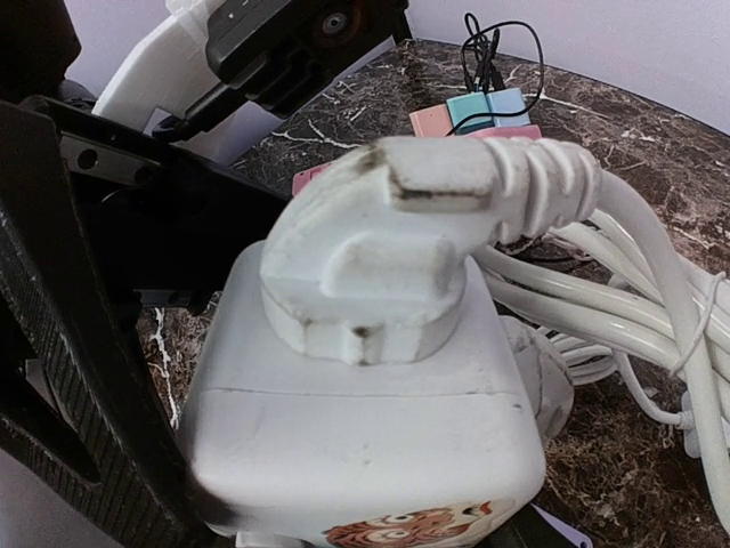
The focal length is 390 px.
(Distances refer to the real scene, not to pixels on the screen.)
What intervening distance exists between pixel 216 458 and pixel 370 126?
551 millimetres

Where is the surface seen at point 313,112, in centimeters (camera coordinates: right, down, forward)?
(-7.1, -27.6, 62.5)

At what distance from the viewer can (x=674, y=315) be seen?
67 millimetres

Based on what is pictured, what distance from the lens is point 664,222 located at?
0.297 metres

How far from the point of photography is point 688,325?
2.57 inches

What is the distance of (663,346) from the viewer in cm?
7.5

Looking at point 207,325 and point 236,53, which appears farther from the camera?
point 207,325

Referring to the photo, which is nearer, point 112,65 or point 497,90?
point 497,90

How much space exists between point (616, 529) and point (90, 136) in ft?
0.499

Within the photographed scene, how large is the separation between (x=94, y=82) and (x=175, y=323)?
387mm

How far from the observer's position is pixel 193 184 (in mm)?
107

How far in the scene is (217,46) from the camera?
0.085 m

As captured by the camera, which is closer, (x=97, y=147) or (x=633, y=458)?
(x=97, y=147)

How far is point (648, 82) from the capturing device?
15.40 inches

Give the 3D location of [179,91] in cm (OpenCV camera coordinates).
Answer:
(-5.2, -5.5, 10.0)

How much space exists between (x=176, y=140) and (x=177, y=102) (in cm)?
1.4

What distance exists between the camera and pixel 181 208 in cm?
10.8

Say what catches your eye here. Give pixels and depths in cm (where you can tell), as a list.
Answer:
- black wire (489, 114)
- socket (365, 445): 4.8 cm
- white angled plug (382, 268): 5.3 cm
